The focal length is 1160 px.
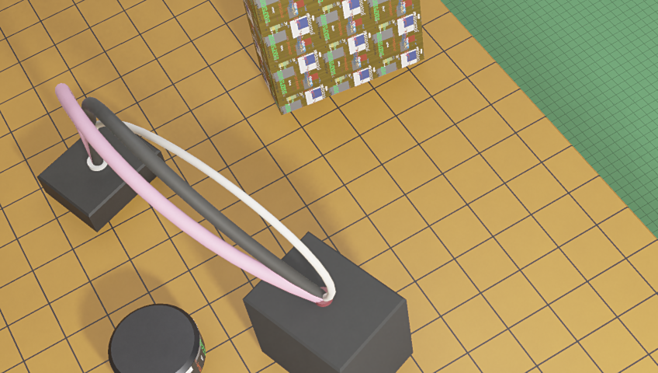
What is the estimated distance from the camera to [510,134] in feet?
3.843

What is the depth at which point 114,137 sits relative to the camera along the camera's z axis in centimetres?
118.7

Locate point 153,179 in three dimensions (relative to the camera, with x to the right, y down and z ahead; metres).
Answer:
(-0.181, -0.008, 1.188)

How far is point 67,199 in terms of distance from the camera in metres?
1.151

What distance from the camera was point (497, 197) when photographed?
113.1cm

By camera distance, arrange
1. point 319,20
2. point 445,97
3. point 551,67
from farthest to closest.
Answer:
1. point 551,67
2. point 445,97
3. point 319,20

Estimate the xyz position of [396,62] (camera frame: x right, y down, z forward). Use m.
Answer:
(0.072, -0.131, 1.224)

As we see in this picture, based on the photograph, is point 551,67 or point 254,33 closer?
point 254,33

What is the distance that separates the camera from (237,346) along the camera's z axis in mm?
1073

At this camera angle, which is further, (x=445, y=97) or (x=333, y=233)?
(x=445, y=97)

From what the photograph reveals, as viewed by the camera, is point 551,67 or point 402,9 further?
point 551,67

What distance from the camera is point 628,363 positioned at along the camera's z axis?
101.9cm

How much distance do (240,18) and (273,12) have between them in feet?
0.704

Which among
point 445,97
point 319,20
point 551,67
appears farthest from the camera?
point 551,67

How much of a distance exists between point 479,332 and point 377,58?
1.048 feet

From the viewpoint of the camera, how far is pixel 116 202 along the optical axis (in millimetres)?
1159

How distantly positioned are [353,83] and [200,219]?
22.0 cm

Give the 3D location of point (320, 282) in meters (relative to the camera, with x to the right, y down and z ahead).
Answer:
(-0.008, 0.081, 0.980)

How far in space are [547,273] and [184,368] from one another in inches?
13.63

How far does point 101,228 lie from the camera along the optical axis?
3.812 feet

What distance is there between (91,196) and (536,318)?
450mm

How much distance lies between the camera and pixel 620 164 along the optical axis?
74.31 inches

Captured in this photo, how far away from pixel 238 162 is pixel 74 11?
1.010 ft
